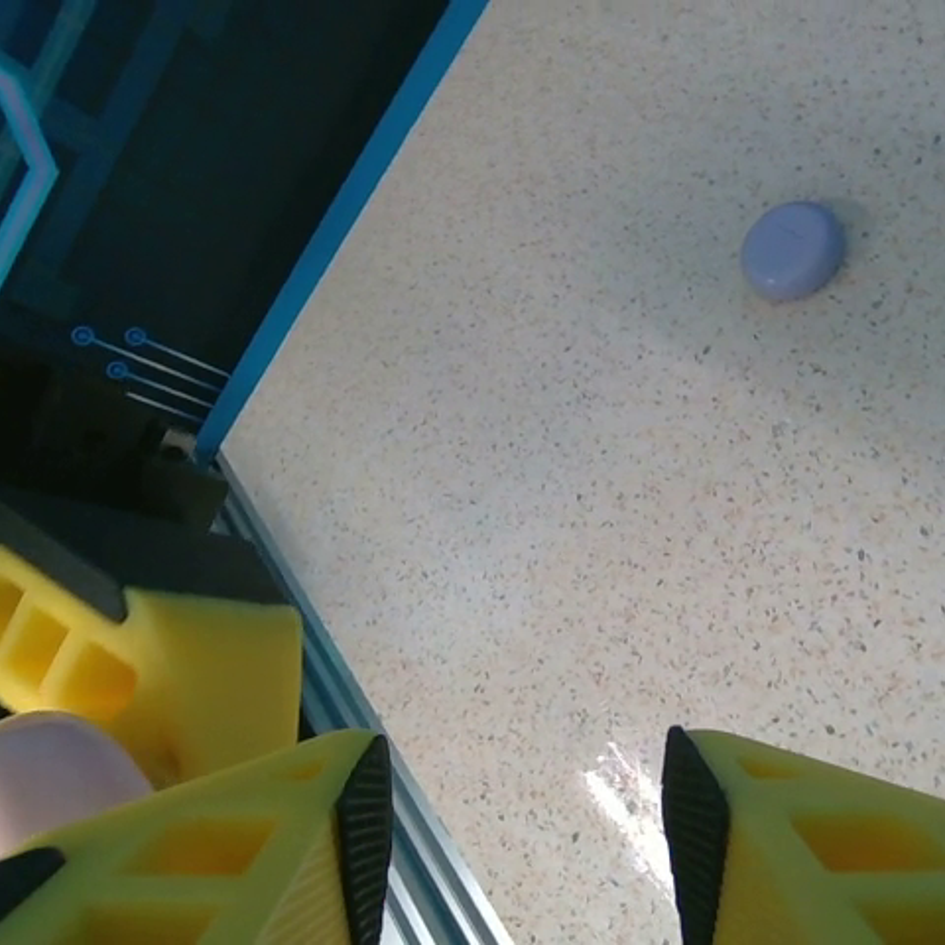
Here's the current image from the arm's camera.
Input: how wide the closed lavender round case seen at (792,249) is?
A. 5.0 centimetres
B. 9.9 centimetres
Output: A
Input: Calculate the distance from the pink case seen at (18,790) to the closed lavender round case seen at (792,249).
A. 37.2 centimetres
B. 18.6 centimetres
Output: A
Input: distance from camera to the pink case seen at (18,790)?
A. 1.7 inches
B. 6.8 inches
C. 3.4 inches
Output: C
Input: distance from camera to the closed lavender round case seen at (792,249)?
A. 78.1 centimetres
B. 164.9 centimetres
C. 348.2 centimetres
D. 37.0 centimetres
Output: D
